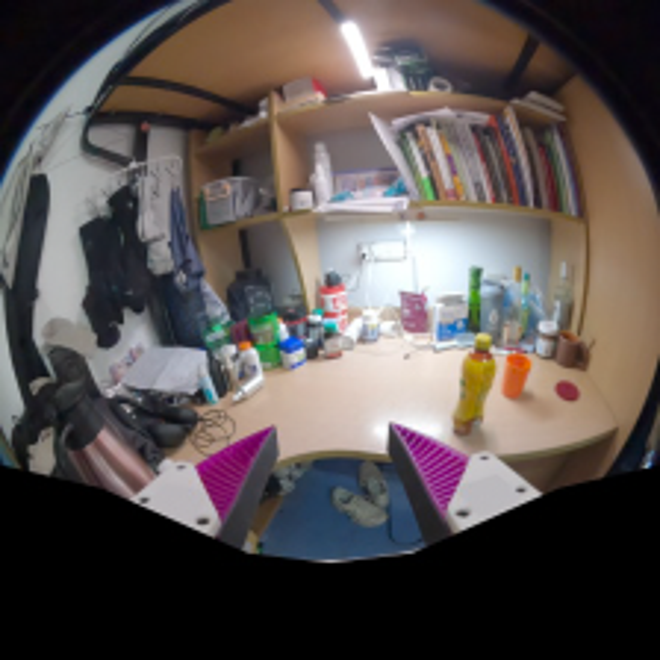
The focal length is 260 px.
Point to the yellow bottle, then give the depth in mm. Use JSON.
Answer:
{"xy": [475, 384], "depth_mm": 392}

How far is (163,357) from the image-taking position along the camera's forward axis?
2.128ft

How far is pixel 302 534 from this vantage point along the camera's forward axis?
2.679 ft

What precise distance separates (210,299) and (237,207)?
349 millimetres

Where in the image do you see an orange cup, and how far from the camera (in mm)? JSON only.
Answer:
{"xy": [517, 372], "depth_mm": 470}

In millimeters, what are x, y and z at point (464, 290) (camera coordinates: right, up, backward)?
(572, 166, -1001)

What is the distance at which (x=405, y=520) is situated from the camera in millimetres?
823

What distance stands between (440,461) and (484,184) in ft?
2.501

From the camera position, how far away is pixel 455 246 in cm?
94.2

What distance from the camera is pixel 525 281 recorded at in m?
0.685

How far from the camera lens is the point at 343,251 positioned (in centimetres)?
108.5

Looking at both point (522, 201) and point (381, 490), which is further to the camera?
point (381, 490)

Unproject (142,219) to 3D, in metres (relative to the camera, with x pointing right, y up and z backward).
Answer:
(-0.563, 0.325, -0.555)

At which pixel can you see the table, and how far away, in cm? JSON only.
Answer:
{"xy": [355, 399], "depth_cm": 62.0}

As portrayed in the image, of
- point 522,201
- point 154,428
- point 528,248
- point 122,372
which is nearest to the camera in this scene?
point 154,428

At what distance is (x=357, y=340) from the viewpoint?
937 mm

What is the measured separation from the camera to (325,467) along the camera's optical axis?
1.189 metres

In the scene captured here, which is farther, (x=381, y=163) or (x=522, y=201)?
(x=381, y=163)

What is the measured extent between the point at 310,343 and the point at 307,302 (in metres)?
0.163

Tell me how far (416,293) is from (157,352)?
0.895 meters
